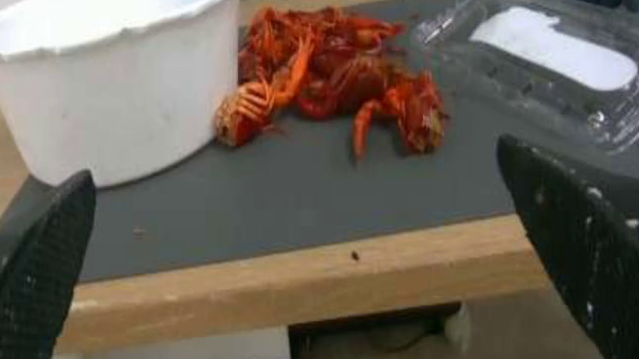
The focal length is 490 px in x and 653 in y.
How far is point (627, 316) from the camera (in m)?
0.08
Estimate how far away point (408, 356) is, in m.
1.20
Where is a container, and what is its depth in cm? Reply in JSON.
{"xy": [111, 66], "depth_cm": 31.8}
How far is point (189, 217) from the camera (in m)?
0.32
